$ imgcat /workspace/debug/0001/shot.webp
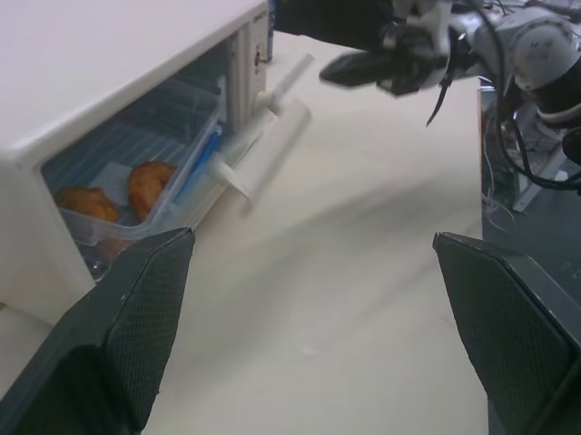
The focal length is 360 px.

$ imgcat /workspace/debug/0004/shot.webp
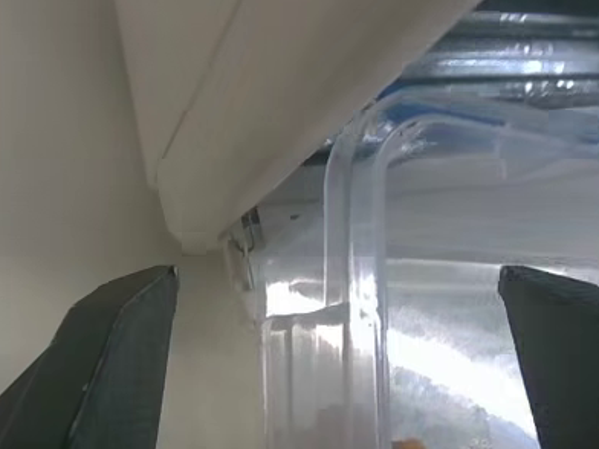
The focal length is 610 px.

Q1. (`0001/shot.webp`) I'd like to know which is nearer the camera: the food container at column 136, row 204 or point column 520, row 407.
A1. Point column 520, row 407 sits closer.

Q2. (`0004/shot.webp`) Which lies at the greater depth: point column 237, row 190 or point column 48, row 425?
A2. Point column 237, row 190 is further.

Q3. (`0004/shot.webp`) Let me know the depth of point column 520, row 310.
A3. Point column 520, row 310 sits about 9.8 cm away.

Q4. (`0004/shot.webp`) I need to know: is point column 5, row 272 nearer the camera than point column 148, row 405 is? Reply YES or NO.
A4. NO

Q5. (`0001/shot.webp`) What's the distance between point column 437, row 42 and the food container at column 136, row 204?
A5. 29.8 cm

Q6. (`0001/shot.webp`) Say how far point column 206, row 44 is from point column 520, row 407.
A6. Around 24.9 cm.

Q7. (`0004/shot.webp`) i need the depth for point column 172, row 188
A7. About 13.8 cm from the camera.

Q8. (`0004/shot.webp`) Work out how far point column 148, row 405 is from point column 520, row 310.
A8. Straight line: 6.0 cm.

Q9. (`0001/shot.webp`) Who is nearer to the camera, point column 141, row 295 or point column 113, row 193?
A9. Point column 141, row 295 is closer.

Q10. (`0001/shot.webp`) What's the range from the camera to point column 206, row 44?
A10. About 23.7 cm.

